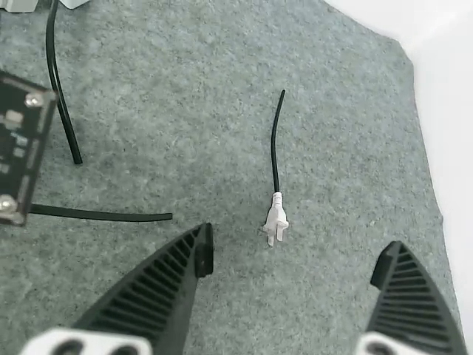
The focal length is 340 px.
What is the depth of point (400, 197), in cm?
43.5
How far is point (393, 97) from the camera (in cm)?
50.1
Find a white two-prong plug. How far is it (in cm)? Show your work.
Pixel: (276, 223)
Edge pixels: (267, 216), (287, 222)
Size in pixels = √((287 − 267)² + (222 − 216)²) = 21 px
Physical size ≈ 1.9 cm
Distance from the camera = focal length × physical size ÷ size in pixels = 340 × 1.9 ÷ 21 = 30.8 cm
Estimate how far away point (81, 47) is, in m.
0.274
